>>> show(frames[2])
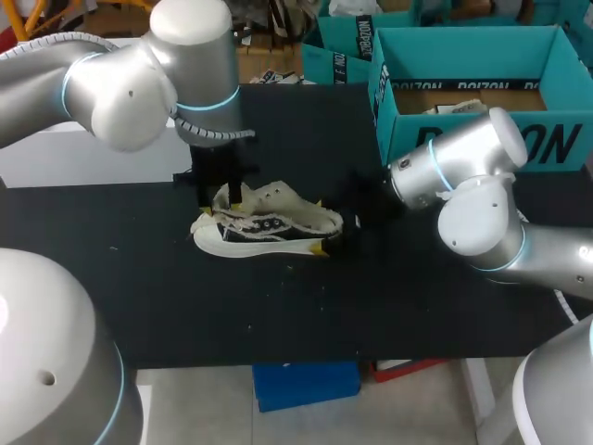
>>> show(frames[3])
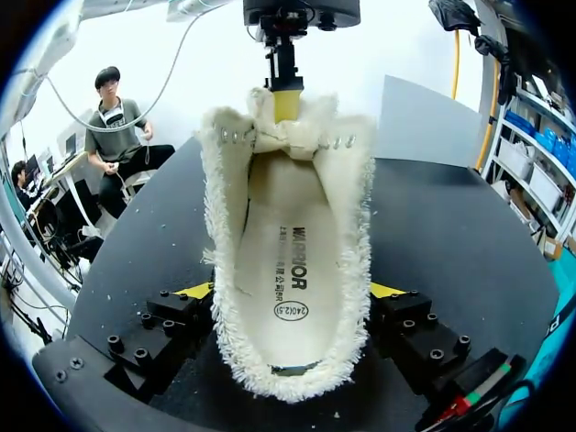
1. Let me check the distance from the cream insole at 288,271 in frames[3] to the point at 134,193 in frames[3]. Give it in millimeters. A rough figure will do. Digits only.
1773
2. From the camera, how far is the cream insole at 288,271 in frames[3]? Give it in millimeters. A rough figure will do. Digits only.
113
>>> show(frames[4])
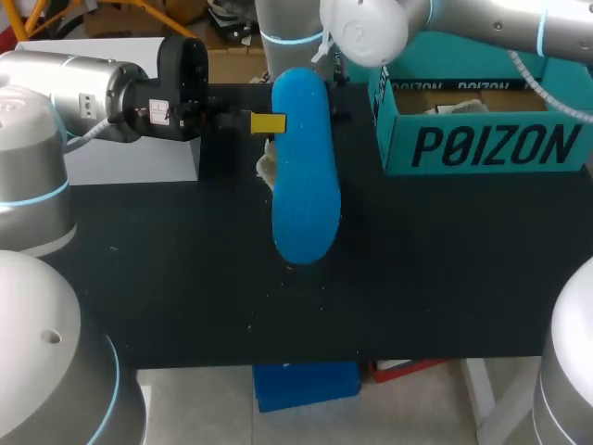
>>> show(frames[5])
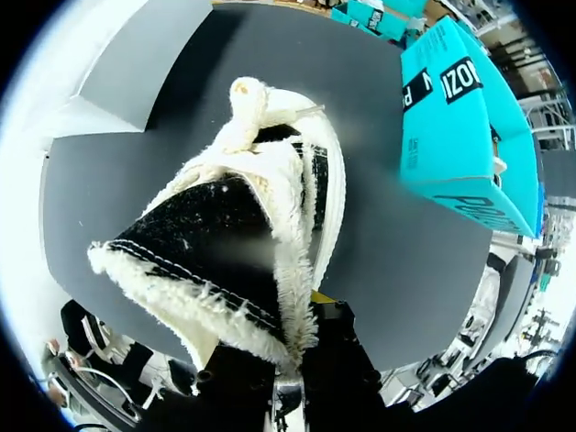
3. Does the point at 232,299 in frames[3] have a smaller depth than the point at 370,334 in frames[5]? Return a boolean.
true
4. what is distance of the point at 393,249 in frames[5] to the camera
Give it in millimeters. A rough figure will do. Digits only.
255
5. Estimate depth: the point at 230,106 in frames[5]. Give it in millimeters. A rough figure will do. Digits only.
217
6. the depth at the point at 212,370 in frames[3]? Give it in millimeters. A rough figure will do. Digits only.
79
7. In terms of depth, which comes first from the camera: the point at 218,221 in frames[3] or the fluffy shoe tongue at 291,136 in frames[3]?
point at 218,221 in frames[3]
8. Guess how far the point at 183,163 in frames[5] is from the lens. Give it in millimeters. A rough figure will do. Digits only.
218
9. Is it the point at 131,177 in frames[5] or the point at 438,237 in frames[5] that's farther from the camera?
point at 438,237 in frames[5]
